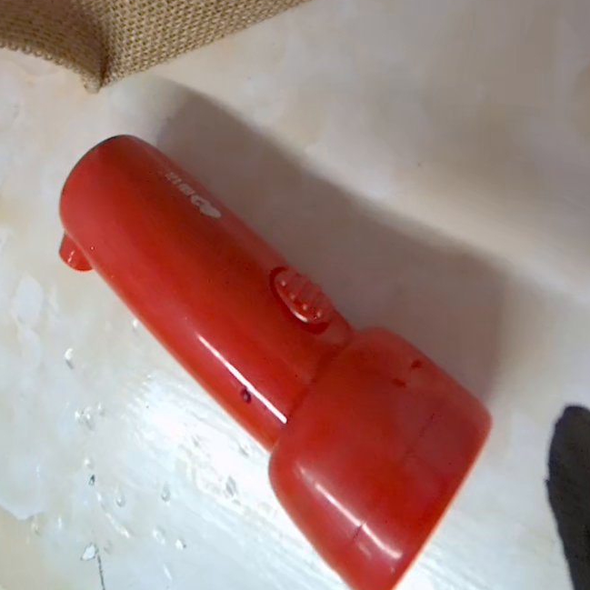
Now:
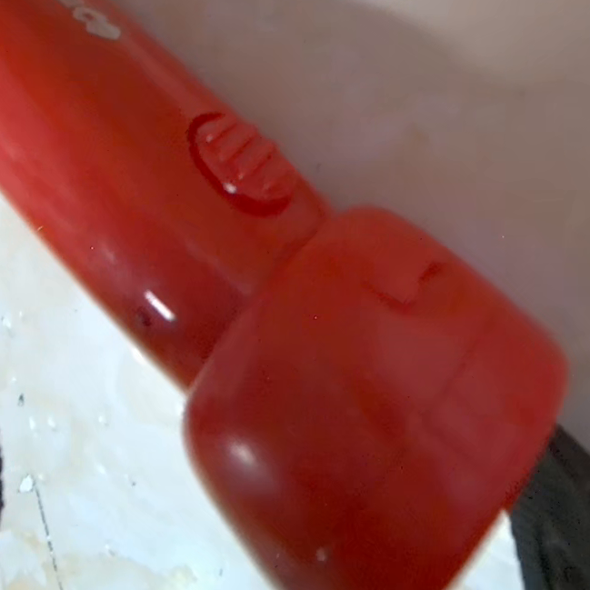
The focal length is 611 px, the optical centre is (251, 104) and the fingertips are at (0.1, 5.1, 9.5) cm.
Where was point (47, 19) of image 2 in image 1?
[171, 201]
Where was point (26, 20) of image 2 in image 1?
[154, 200]
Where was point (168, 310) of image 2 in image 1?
[257, 392]
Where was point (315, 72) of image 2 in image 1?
[338, 241]
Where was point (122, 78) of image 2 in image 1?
[224, 245]
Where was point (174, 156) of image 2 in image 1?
[259, 293]
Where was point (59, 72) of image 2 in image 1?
[184, 240]
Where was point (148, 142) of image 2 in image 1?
[242, 284]
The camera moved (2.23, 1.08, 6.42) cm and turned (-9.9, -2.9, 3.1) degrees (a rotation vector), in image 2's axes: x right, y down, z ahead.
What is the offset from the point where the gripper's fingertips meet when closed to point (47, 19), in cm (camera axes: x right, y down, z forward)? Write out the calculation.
Same point in image 1: (171, 201)
Lens distortion: small
Corrected for the turn = (171, 201) rotated by (9.9, 2.9, -3.1) degrees = (206, 98)
Parallax in x = 206 - 47 = 159 px
Pixels from centre = 206 - 251 = -45 px
Depth = (focal length * move right - pixels from centre * move ahead) / parallax = (611 * 2.23 - (-45) * 6.42) / 159 = (1362.53 - (-288.9)) / 159 = 1651.43 / 159 = 10.4 cm
Right of the camera = (x - centre x) * depth / focal length = (47 - 251) * 10.4 / 611 = -3.5 cm
Down from the camera = (y - centre y) * depth / focal length = (19 - 104) * 10.4 / 611 = -1.4 cm
From the fingertips = (right, down, depth) - fingertips = (-3.5, -1.4, 10.4) - (0.1, 5.1, 9.5) = (-3.6, -6.5, 0.9) cm
Is that point where the fingertips would close? no
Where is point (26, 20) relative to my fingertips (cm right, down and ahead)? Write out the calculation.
Same point in image 1: (154, 200)
Lens distortion: small
Corrected for the turn = (154, 200) rotated by (9.9, 2.9, -3.1) degrees = (189, 98)
Parallax in x = 189 - 26 = 163 px
Pixels from centre = 189 - 251 = -62 px
Depth = (focal length * move right - pixels from centre * move ahead) / parallax = (611 * 2.23 - (-62) * 6.42) / 163 = (1362.53 - (-398.04)) / 163 = 1760.57 / 163 = 10.8 cm
Right of the camera = (x - centre x) * depth / focal length = (26 - 251) * 10.8 / 611 = -4.0 cm
Down from the camera = (y - centre y) * depth / focal length = (20 - 104) * 10.8 / 611 = -1.5 cm
From the fingertips = (right, down, depth) - fingertips = (-4.0, -1.5, 10.8) - (0.1, 5.1, 9.5) = (-4.1, -6.6, 1.3) cm
Is that point where the fingertips would close? no
